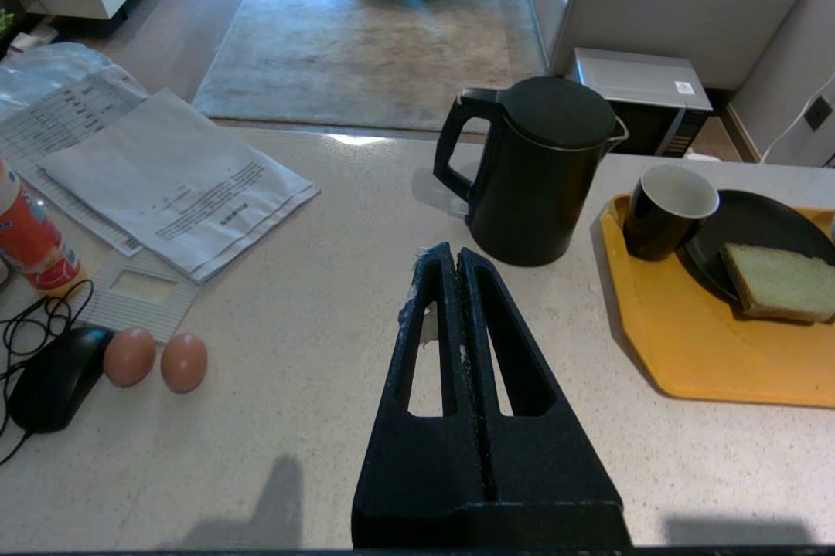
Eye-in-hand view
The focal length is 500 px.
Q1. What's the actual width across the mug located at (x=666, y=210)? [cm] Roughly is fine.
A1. 12 cm.

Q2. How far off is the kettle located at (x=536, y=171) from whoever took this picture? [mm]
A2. 525 mm.

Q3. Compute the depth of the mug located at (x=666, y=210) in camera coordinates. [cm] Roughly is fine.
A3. 58 cm.

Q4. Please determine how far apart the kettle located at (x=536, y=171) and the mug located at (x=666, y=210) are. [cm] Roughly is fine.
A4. 18 cm.

